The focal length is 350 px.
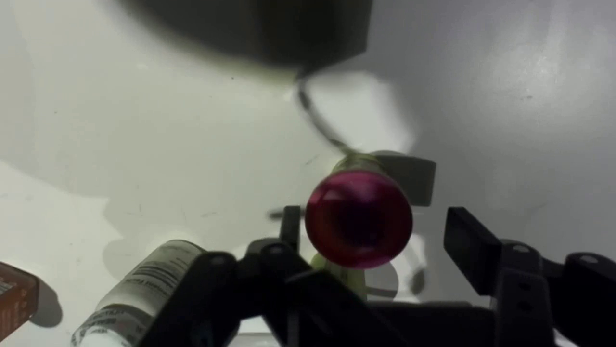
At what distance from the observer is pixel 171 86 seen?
0.707 feet

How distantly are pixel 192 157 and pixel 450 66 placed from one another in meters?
0.16

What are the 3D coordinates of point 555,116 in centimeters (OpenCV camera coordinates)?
(13.0, -3.1, 18.6)

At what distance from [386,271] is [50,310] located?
0.28 metres

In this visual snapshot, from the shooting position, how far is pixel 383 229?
0.17 metres

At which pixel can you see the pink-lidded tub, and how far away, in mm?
(359, 219), 167 mm

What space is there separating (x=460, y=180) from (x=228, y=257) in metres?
0.15

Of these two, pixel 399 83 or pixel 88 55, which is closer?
pixel 399 83

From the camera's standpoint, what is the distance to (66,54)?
0.720ft

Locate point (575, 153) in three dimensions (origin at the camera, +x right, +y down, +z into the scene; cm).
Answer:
(14.3, -1.2, 19.1)

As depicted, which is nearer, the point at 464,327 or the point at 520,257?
the point at 464,327

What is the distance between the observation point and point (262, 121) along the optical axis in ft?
0.70

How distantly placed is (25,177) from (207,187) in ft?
0.46

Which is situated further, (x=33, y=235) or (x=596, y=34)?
(x=33, y=235)

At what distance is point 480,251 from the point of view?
0.13 meters

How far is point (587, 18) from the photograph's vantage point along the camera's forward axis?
17.0 centimetres

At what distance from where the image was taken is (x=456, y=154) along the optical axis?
0.20 m

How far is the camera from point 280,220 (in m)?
0.23
